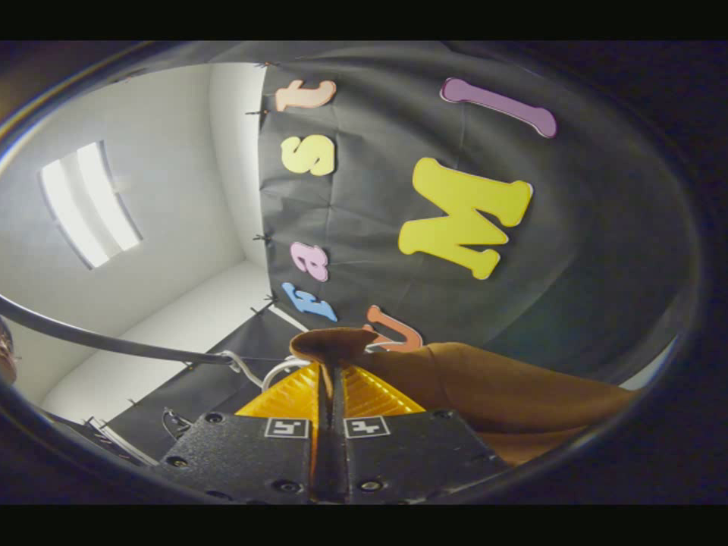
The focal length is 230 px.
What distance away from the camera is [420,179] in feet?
1.601

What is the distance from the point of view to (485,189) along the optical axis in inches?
16.14

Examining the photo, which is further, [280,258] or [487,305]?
[280,258]

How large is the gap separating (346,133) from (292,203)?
37.3 cm

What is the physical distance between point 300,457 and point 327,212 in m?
0.732

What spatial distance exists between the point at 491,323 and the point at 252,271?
6.302 ft

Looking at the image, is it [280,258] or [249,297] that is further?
[249,297]

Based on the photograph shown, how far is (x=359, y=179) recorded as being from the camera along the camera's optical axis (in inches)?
22.73

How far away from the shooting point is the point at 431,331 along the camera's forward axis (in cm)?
77.5

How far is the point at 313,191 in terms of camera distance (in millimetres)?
686

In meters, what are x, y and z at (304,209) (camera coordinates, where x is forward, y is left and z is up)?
(0.752, 0.198, 0.253)

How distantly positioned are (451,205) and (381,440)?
53.6 centimetres

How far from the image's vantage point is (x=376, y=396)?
0.308ft

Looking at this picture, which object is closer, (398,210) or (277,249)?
(398,210)

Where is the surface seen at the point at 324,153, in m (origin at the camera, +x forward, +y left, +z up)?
(0.580, 0.098, 0.404)

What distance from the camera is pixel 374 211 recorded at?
0.622m

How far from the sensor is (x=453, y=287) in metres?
0.632

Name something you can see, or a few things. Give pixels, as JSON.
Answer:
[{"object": "garment", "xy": [492, 394]}, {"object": "ceiling light", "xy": [90, 201]}]
